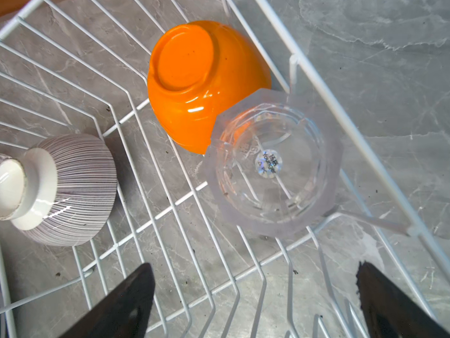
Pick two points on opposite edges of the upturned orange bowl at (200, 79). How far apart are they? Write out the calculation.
Real size ≈ 9.8 cm
Edge pixels: (158, 119), (243, 35)
Size in pixels = √((243 − 158)² + (119 − 35)²) = 120 px
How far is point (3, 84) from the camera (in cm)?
34.7
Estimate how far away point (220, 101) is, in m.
0.170
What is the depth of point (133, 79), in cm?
27.9
